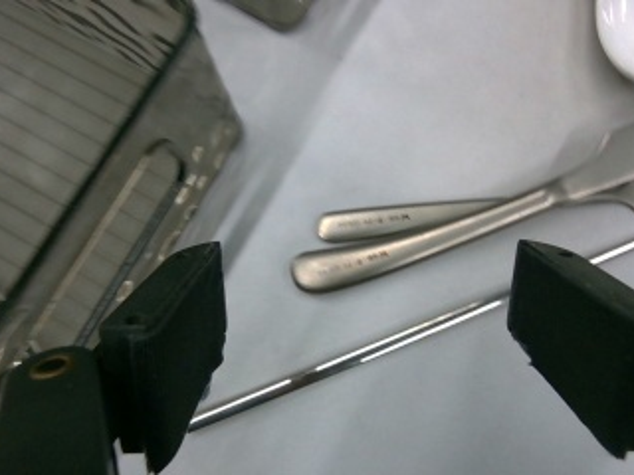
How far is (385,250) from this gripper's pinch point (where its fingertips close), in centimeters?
6.4

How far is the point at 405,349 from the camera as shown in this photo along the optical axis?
0.172 metres

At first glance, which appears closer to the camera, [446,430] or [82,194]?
[82,194]

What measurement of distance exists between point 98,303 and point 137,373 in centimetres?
9.2

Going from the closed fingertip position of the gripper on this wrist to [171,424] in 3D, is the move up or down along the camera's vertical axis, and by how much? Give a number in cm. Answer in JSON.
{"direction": "down", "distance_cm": 2.4}

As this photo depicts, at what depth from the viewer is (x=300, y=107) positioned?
0.189m

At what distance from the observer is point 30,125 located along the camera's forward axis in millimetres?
190

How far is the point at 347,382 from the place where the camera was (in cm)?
17.1

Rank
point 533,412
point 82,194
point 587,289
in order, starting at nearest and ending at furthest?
point 587,289 < point 82,194 < point 533,412

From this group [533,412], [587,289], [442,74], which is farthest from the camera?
[442,74]

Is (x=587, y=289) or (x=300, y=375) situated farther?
(x=300, y=375)

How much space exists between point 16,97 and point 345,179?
149 millimetres

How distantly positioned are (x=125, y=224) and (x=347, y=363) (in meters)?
0.098

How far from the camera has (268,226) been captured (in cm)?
18.2

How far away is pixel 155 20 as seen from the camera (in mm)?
133

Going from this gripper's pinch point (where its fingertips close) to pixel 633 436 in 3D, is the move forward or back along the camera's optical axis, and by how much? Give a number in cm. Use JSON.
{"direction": "back", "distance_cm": 4.6}

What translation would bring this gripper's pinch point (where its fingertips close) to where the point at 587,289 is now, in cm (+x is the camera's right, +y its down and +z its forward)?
(3.3, 0.3, -3.8)

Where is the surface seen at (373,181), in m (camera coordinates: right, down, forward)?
(0.024, -0.024, 0.182)

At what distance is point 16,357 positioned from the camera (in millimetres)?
113

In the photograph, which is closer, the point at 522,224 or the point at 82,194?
the point at 82,194

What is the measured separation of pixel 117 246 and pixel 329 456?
0.366 feet

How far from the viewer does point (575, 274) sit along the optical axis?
0.259 feet

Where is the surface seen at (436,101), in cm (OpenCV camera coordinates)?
(5.3, -6.0, 18.6)

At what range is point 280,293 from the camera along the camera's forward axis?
0.582 ft

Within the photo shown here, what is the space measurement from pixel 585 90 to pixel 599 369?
0.159 m

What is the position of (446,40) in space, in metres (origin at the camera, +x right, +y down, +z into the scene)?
(0.059, -0.089, 0.190)

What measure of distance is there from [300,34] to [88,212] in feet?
0.421
